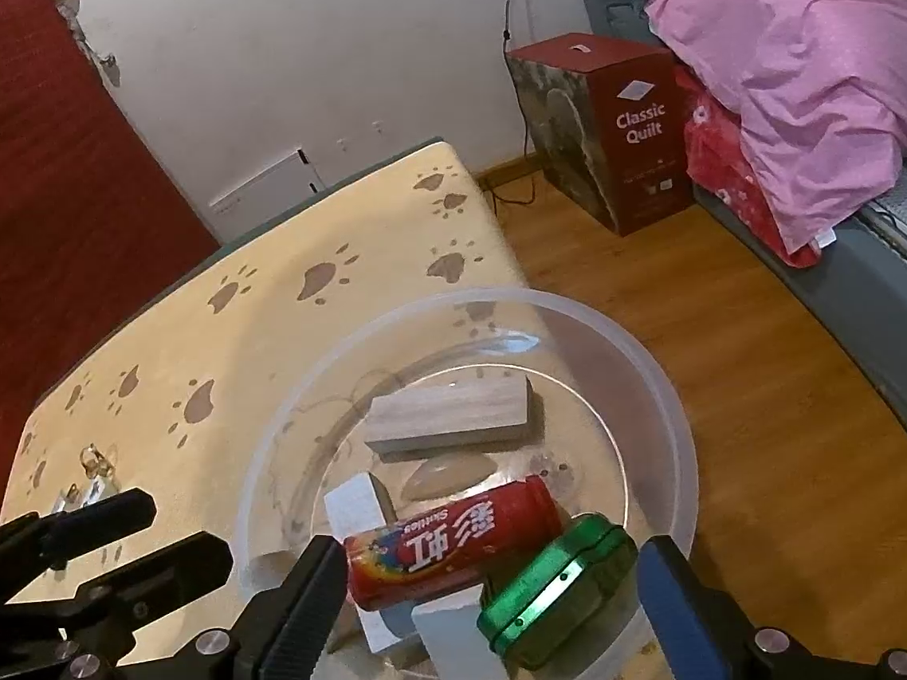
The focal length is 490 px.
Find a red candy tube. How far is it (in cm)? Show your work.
Position in the image: (428, 554)
Endpoints: (439, 508), (466, 586)
Size in pixels = sqrt((466 - 439)^2 + (586 - 508)^2) = 83 px
True size ≈ 3.4 cm
Distance = focal length * true size / size in pixels = 490 * 3.4 / 83 = 20.1 cm
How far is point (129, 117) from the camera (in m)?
1.080
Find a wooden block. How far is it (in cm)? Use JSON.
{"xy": [477, 410], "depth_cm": 24.8}
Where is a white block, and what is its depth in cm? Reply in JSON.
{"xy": [463, 658], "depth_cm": 18.3}
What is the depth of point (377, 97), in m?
1.359
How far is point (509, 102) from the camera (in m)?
1.459
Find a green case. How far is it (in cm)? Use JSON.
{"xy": [574, 575], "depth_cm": 16.3}
